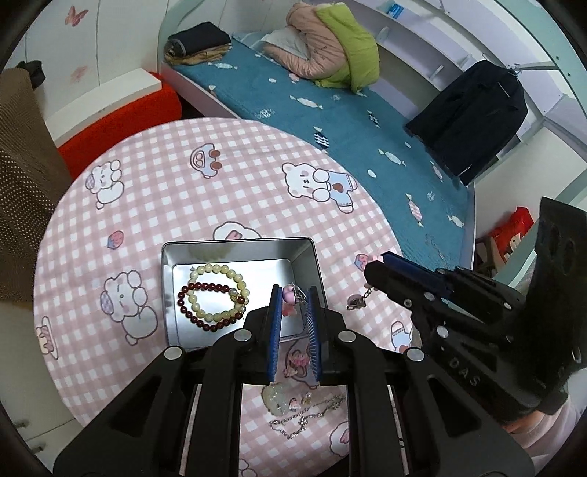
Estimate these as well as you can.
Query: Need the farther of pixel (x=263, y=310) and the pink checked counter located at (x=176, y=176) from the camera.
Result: the pink checked counter located at (x=176, y=176)
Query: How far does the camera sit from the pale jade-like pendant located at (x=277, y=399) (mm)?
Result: 202 mm
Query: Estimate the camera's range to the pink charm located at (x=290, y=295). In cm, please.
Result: 12.7 cm
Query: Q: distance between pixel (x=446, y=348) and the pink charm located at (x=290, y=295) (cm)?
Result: 8.9 cm
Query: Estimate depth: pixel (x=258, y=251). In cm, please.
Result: 22.9 cm
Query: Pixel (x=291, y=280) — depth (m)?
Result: 0.268 m
